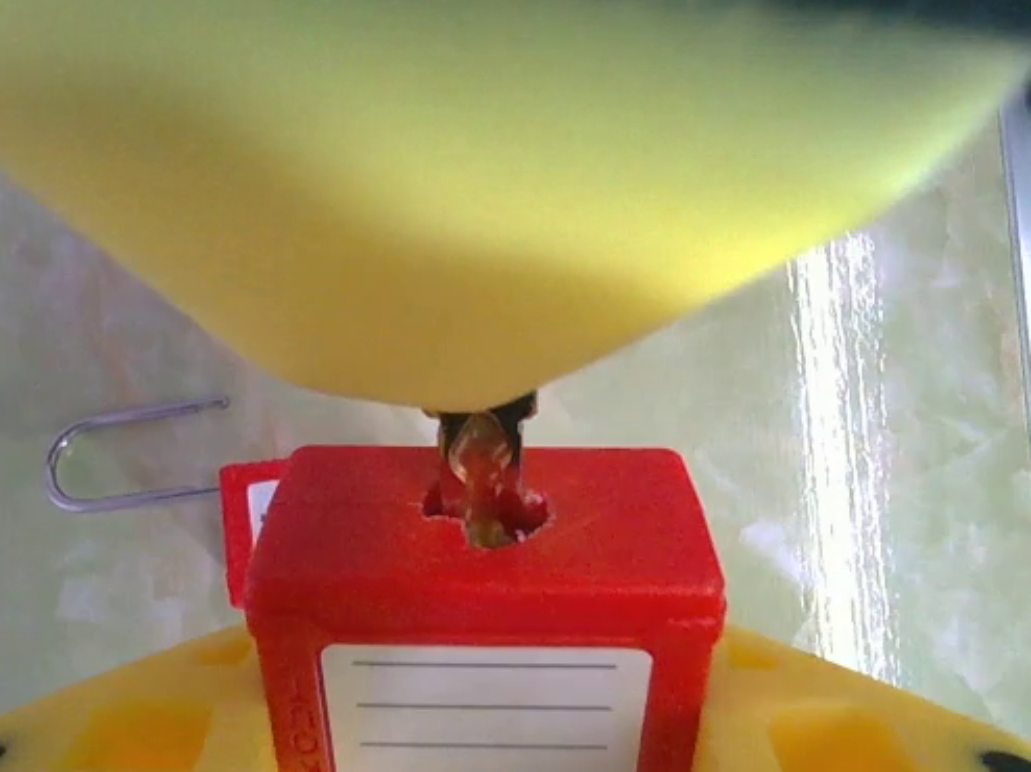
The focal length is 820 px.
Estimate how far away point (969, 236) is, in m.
0.24
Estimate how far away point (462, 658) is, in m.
0.07
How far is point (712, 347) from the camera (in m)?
0.24
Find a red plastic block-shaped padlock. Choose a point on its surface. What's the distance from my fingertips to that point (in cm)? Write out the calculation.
Where the fingertips would meet: pixel (483, 610), depth: about 9.5 cm
Red plastic block-shaped padlock: pixel (495, 700), depth: about 6.8 cm
Forward = object depth - fingertip depth = 6.8 - 9.5 = -2.7 cm
Right of the fingertips: about 0.1 cm
Down from the fingertips: about -0.1 cm
Straight-line distance = sqrt(forward^2 + right^2 + down^2) = sqrt((-2.7)^2 + 0.1^2 + (-0.1)^2) = 2.7 cm
